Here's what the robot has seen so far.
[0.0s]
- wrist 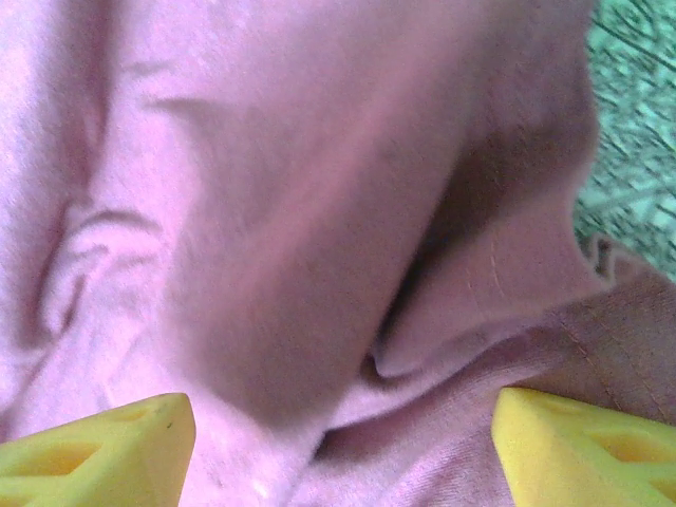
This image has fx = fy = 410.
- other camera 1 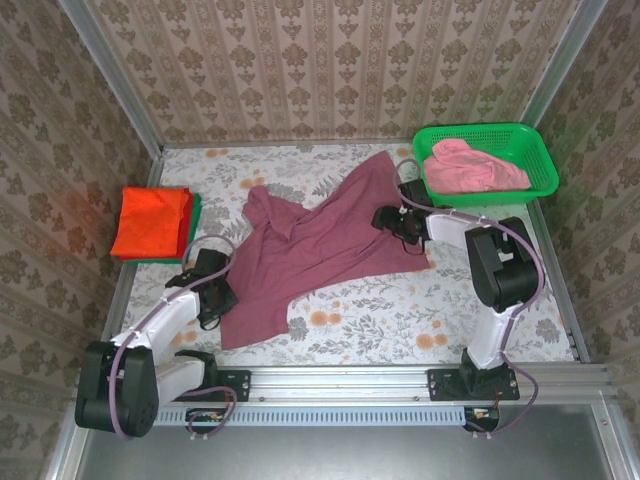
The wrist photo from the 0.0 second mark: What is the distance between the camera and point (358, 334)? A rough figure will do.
approximately 9 cm
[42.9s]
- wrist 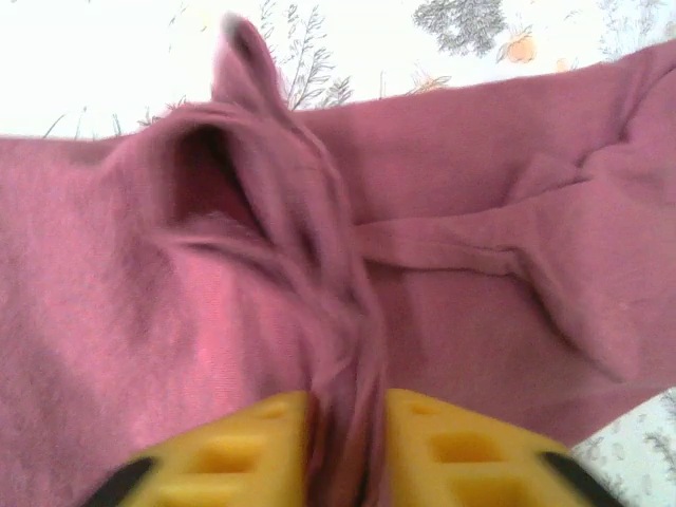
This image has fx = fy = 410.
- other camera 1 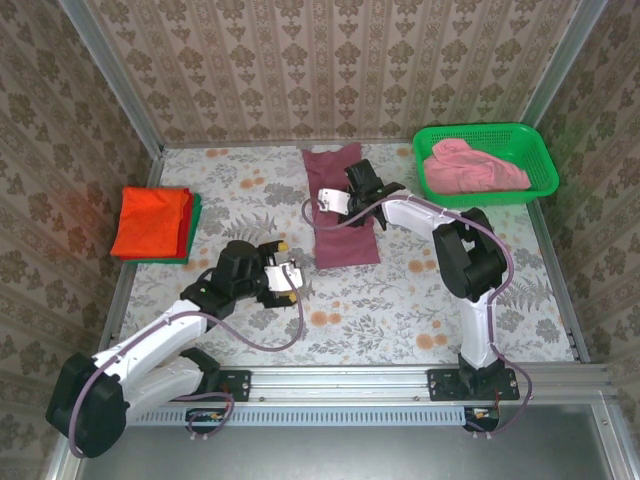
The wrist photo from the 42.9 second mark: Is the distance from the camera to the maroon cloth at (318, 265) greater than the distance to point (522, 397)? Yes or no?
no
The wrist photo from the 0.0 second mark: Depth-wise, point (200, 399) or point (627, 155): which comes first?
point (627, 155)
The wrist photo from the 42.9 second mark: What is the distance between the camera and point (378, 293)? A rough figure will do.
approximately 15 cm
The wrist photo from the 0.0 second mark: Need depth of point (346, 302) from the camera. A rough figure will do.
approximately 9 cm
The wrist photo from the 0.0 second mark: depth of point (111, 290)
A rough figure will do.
approximately 14 cm
